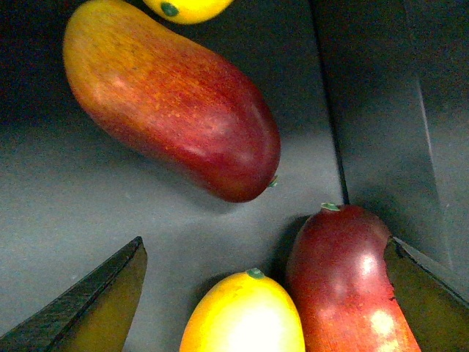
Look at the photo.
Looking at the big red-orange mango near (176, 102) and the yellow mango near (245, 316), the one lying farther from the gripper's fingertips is the big red-orange mango.
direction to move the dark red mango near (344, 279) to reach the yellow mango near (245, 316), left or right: left
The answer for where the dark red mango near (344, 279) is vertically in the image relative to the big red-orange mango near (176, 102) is down.
